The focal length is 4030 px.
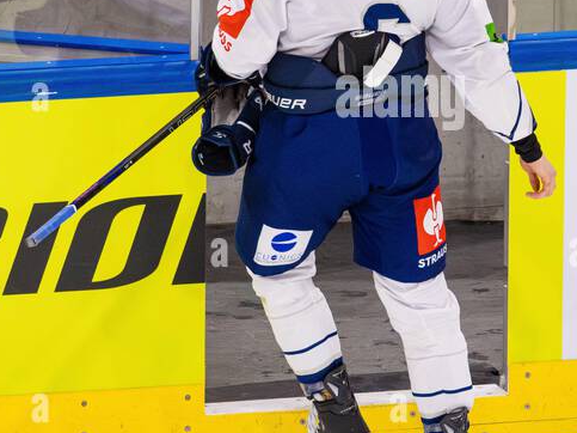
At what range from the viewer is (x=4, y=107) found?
985cm

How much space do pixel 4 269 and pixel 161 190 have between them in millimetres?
477

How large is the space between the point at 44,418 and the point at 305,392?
2.31 ft

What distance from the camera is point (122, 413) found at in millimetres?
10188

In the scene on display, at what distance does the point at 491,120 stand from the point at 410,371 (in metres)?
0.64

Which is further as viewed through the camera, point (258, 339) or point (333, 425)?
point (258, 339)

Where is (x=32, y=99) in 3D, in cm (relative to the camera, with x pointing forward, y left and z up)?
(989, 63, 29)

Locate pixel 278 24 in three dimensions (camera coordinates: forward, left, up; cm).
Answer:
(915, 2, 44)

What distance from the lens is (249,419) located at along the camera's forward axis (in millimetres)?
10399

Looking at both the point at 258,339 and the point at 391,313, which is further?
the point at 258,339

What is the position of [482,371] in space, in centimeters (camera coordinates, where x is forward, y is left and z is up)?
(1208, -58, -46)

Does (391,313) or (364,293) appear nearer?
(391,313)

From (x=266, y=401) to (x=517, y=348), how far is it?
0.70 metres

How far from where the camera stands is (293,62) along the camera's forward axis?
9.25 metres

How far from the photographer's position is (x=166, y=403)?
10263 mm

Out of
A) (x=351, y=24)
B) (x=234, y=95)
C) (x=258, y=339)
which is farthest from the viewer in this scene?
(x=234, y=95)

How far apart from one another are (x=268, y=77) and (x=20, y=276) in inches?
38.5

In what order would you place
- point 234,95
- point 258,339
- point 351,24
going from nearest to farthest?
point 351,24 < point 258,339 < point 234,95

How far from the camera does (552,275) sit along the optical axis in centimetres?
1072

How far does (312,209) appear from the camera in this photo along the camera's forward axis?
30.8 feet

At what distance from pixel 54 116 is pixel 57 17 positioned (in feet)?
1.17

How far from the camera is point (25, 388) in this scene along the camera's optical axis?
10.0 metres

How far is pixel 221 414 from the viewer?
1037 cm
